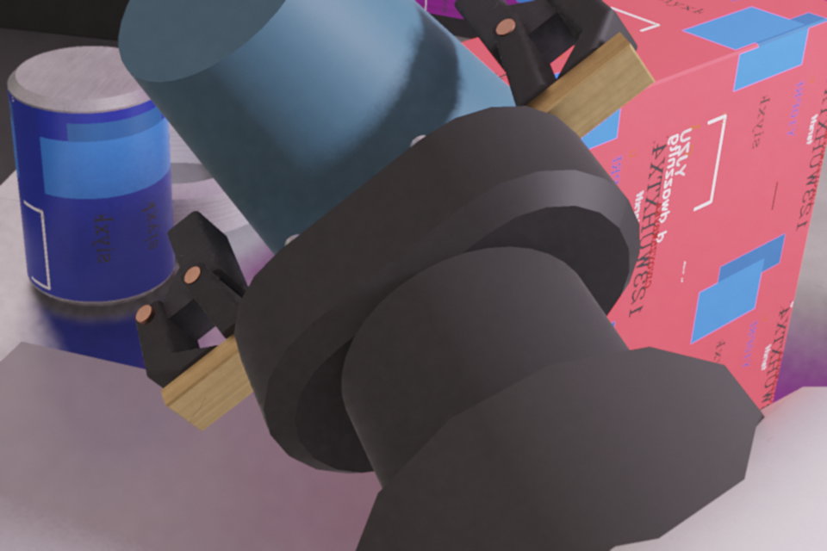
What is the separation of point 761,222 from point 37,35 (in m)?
3.167

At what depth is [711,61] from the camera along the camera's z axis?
1.457 feet

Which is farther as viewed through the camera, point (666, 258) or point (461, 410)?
point (666, 258)

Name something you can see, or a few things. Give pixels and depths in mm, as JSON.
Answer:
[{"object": "can", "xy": [90, 177], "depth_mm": 667}]

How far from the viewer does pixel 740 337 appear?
20.96 inches

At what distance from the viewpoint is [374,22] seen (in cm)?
32.6

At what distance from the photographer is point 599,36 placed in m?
0.308

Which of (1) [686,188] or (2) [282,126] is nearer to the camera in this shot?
(2) [282,126]

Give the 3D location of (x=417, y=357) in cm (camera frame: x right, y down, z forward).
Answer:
(0.1, 1.5, 25.9)

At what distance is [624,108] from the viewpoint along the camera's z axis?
421 mm

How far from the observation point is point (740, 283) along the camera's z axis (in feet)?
1.690

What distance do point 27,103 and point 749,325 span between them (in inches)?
13.37

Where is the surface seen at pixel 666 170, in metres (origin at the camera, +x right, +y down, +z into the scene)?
(0.079, -0.033, 0.450)

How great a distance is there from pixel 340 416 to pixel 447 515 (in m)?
0.074

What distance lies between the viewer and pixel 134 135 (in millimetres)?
668

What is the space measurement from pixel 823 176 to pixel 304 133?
0.613 meters

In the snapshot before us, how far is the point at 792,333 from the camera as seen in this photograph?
714 millimetres

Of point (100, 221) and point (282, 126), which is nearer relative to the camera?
point (282, 126)
